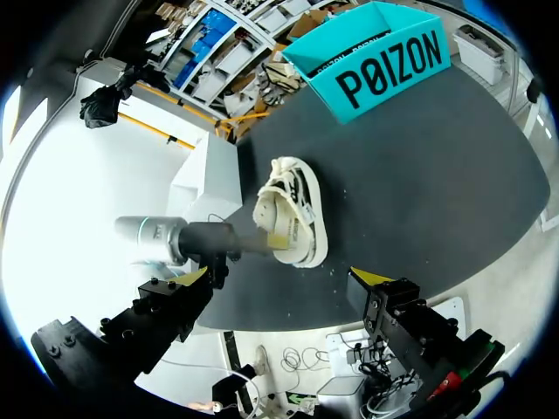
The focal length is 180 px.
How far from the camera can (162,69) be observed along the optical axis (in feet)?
5.219

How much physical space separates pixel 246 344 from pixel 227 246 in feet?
5.473

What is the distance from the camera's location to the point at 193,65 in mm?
1503

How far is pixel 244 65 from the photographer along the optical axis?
165.7cm

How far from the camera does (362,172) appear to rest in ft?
1.124

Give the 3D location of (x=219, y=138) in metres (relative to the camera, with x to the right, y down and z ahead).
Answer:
(-0.234, -0.264, 0.646)

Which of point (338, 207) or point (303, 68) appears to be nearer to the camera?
point (338, 207)

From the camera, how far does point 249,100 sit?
2.209 meters

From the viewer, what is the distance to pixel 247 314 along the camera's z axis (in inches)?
17.16

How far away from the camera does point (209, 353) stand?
1.360 m

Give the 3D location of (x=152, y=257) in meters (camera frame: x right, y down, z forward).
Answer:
(-0.238, 0.092, 0.273)

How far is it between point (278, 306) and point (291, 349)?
1.111m

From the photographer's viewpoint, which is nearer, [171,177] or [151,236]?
[151,236]

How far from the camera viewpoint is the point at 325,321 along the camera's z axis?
0.995 feet

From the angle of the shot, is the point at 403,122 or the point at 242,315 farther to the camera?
the point at 242,315

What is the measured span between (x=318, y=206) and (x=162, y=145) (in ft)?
6.641

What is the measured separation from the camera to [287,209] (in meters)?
0.342

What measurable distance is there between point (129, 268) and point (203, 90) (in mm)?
2268

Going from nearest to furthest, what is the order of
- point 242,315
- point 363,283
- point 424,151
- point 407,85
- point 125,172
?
point 363,283, point 424,151, point 407,85, point 242,315, point 125,172

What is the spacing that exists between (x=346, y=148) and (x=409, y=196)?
179 mm

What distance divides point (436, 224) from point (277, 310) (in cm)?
37.4

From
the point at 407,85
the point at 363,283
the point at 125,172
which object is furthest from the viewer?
the point at 125,172

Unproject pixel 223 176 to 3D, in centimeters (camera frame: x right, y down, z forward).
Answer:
(-18.3, -9.7, 56.3)
